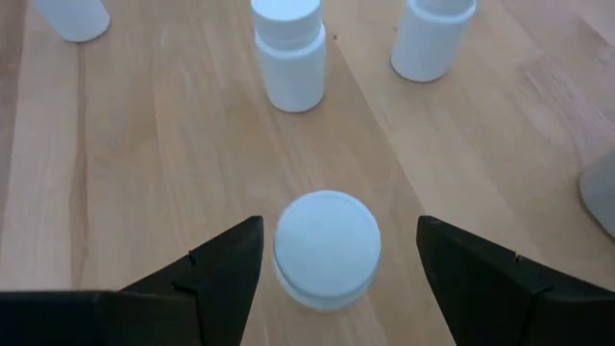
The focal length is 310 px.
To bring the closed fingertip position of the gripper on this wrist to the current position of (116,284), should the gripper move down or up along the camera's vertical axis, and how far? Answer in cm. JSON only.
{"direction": "down", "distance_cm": 4.0}

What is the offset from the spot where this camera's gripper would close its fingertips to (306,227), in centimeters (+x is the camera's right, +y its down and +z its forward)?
(-1.1, -0.1, -0.6)

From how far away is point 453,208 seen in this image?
6.92 inches

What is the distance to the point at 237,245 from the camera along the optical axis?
7.9 cm

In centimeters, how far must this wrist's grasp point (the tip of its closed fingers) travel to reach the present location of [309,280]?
2.2

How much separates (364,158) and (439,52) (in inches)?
3.17

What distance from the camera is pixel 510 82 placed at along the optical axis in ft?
0.70

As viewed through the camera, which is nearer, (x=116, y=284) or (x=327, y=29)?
(x=116, y=284)

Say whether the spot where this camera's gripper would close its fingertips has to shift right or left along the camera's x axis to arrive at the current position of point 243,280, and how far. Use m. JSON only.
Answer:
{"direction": "left", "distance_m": 0.028}

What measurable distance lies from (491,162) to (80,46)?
31.3 cm

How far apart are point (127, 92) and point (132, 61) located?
1.21 inches

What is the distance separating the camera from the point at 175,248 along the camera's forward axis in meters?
0.17

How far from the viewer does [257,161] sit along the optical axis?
0.19 m

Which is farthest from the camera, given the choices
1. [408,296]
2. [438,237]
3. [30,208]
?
[30,208]

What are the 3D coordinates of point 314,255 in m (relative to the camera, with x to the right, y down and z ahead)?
(0.002, 0.026, 0.099)

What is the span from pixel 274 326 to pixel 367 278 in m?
0.08

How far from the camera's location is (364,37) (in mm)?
237

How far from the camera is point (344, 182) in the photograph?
185mm

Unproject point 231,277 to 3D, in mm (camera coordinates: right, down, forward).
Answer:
(-19, 25, 74)

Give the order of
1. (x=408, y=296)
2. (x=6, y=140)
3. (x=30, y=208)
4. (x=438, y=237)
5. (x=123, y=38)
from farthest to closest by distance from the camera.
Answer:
(x=123, y=38), (x=6, y=140), (x=30, y=208), (x=408, y=296), (x=438, y=237)

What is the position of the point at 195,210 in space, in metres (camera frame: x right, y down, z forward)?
(-0.066, 0.021, 0.181)

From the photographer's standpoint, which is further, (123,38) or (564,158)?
(123,38)

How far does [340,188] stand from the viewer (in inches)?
7.23

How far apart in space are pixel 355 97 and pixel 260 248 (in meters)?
0.14

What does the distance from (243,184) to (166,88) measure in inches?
3.88

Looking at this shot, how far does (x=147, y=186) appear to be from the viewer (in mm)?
188

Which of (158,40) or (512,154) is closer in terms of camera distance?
(512,154)
